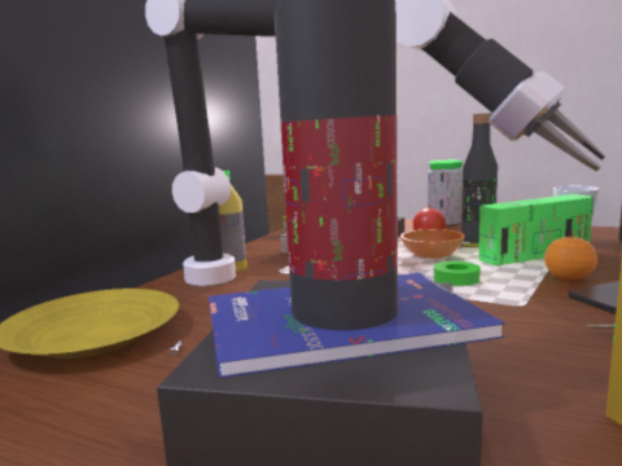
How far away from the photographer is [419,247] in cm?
82.5

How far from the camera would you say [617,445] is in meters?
0.35

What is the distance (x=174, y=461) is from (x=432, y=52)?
470 millimetres

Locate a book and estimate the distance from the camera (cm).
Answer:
(292, 343), 35.8 cm

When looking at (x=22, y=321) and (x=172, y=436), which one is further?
(x=22, y=321)

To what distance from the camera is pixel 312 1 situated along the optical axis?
334 mm

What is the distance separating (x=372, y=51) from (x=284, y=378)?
227mm

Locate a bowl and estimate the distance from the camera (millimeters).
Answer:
[432, 247], 816 millimeters

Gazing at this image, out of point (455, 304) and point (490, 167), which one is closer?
point (455, 304)

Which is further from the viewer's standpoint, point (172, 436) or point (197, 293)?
point (197, 293)

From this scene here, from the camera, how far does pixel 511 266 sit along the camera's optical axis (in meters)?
0.78

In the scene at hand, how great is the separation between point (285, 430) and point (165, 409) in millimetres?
83

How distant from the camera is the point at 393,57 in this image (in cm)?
36.1

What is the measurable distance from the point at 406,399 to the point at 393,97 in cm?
20.7

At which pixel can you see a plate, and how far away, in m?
(86,322), 0.608 m

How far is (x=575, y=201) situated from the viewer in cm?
82.0

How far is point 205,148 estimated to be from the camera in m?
0.73

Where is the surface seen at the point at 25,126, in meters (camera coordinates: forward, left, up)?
(0.743, 0.432, 0.162)

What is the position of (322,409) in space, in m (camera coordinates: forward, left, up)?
(0.306, -0.007, -0.109)

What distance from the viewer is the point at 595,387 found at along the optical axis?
427 millimetres
